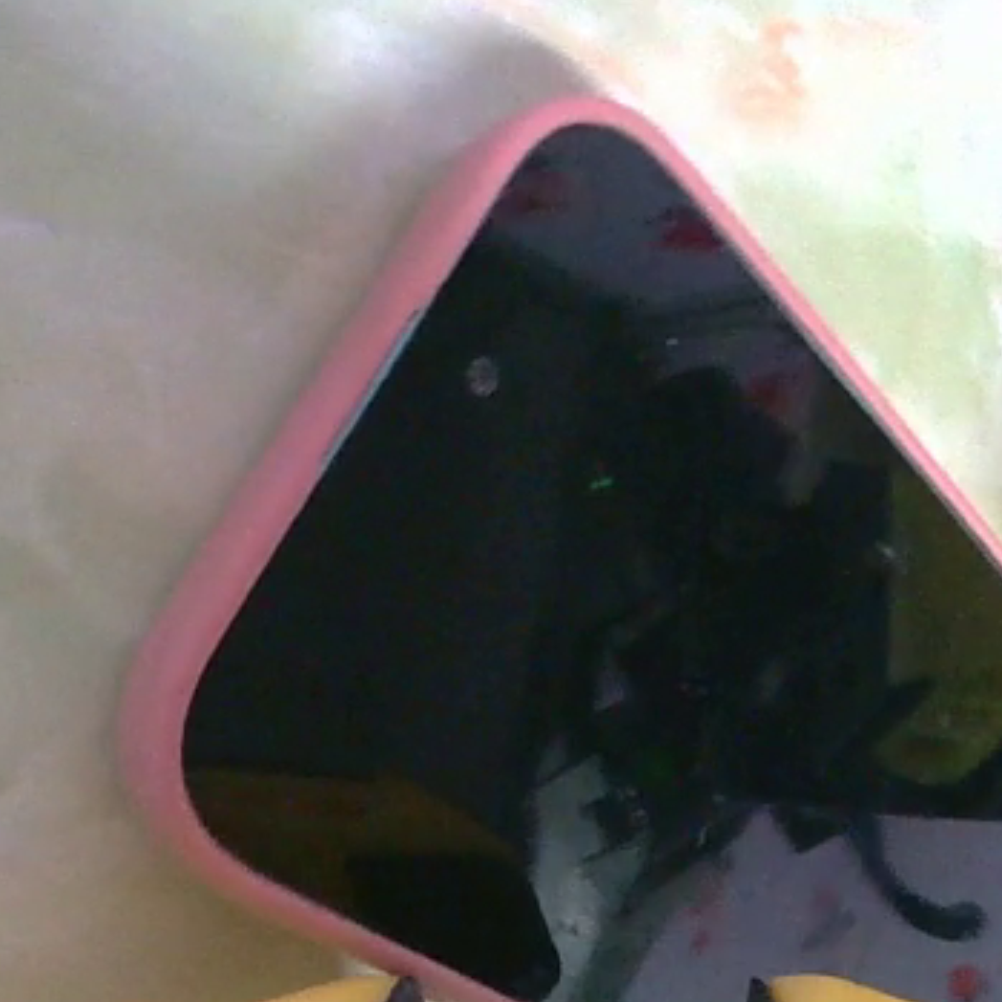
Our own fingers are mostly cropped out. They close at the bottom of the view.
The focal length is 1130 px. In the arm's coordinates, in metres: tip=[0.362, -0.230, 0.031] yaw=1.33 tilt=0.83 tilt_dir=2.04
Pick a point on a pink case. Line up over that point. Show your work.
Pink case: pixel (173, 739)
Going straight down, the gripper lands at: (538, 941)
Offset right in the image ≈ -0.033 m
Offset up in the image ≈ 0.020 m
Image right, in the arm's axes = (cos(yaw), sin(yaw)) = (cos(1.33), sin(1.33)) = (0.238, 0.971)
Image up, in the arm's axes = (-sin(yaw), cos(yaw)) = (-0.971, 0.238)
Move = offset right × image right + offset up × image up = -0.033 × (0.238, 0.971) + 0.020 × (-0.971, 0.238) = (-0.027, -0.027) m
Goal = tip + move = (0.362, -0.230) + (-0.027, -0.027) = (0.335, -0.257) m
Distance to move = √((-0.027)² + (-0.027)²) = 0.038 m
Already lined up (within 0.02 m)? 0.038 ≥ 0.02, so no
